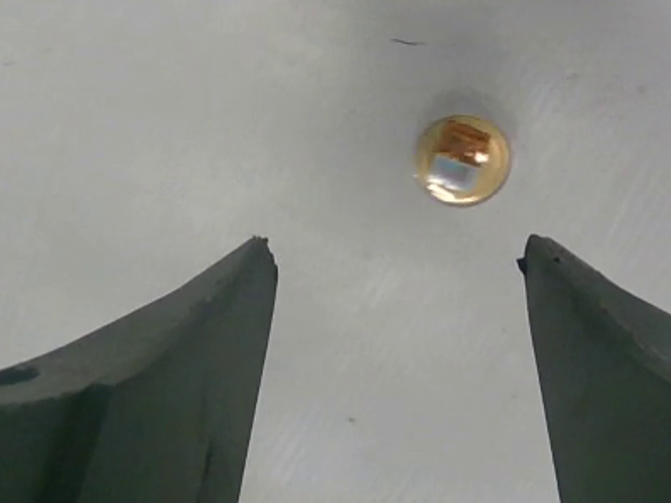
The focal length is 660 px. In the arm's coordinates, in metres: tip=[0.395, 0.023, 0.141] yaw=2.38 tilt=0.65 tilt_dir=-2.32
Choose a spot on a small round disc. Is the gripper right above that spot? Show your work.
Small round disc: at (461, 154)
Where the gripper would land: (407, 149)
Offset right in the picture ~ 0.021 m
Offset up in the picture ~ 0.000 m
Picture right, in the arm's axes = (cos(yaw), sin(yaw)) = (cos(2.38), sin(2.38)) = (-0.724, 0.690)
Picture up, in the arm's axes = (-sin(yaw), cos(yaw)) = (-0.690, -0.724)
Move = offset right * picture right + offset up * picture up = 0.021 * (-0.724, 0.690) + 0.000 * (-0.690, -0.724) = (-0.015, 0.014) m
New position = tip + move = (0.395, 0.023) + (-0.015, 0.014) = (0.380, 0.037) m
Length of the move = sqrt((-0.015)**2 + 0.014**2) = 0.021 m
Lined up (within 0.02 m)? 0.021 >= 0.02, so no
